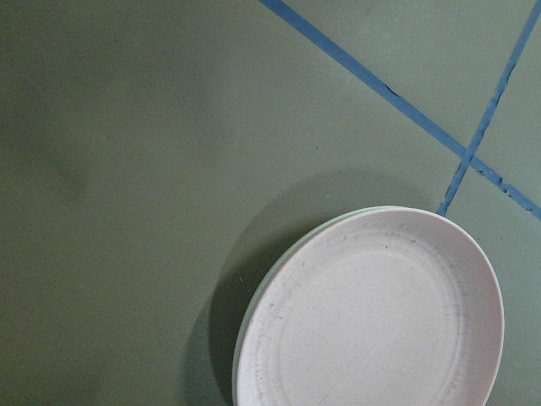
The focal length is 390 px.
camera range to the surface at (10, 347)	9.3in
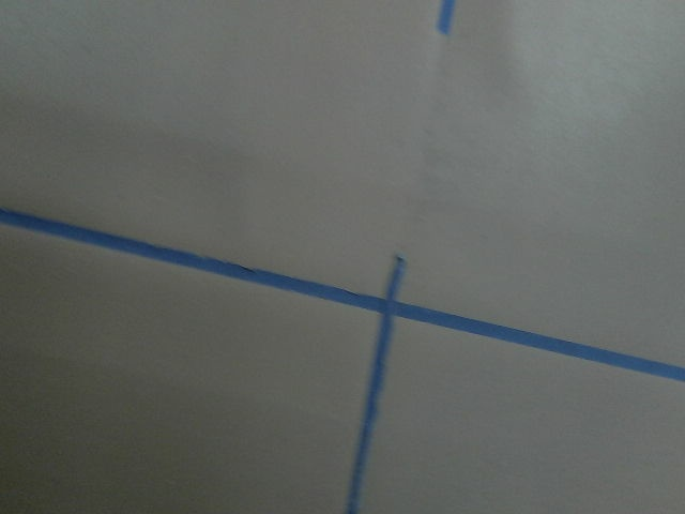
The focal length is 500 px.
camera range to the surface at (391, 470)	13.0in
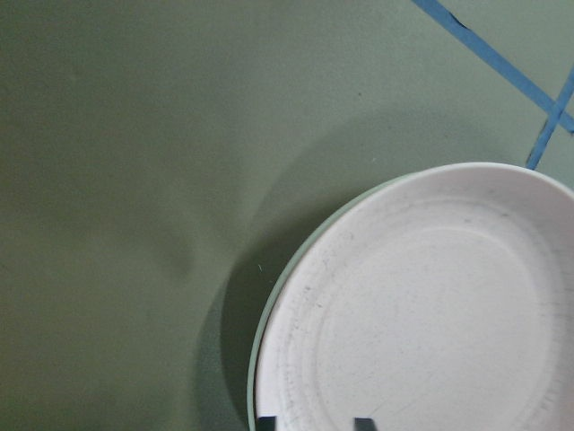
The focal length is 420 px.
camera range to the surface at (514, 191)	9.2in
